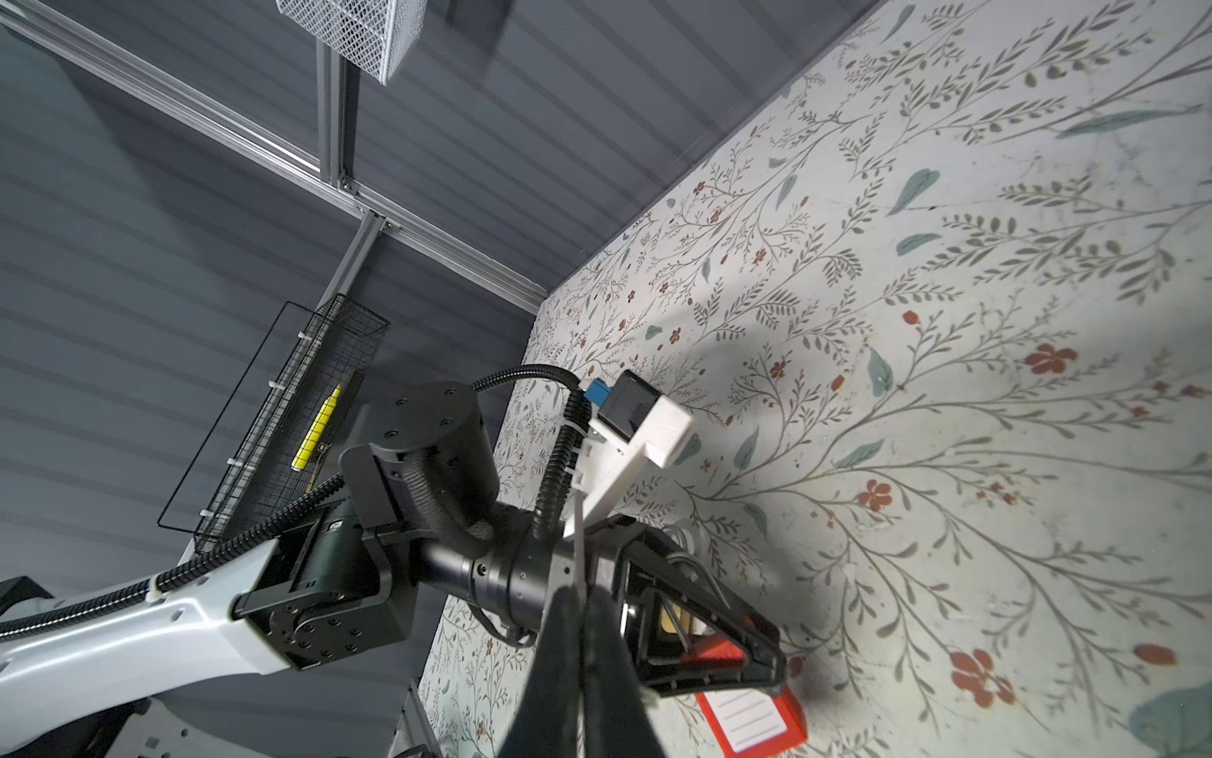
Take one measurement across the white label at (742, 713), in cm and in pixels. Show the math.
Actual span ≈ 2.7 cm
Edges: (720, 725), (771, 699)
Span in the image = √((771 - 720)² + (725 - 699)²) = 57 px
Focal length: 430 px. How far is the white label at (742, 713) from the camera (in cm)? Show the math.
Depth = focal length × actual span / span in the image = 430 × 2.7 / 57 = 20.4 cm
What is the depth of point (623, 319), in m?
0.56
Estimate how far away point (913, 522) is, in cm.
20.3
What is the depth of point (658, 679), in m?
0.20
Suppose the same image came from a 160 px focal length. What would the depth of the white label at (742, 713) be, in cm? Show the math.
Depth = focal length × actual span / span in the image = 160 × 2.7 / 57 = 7.6 cm
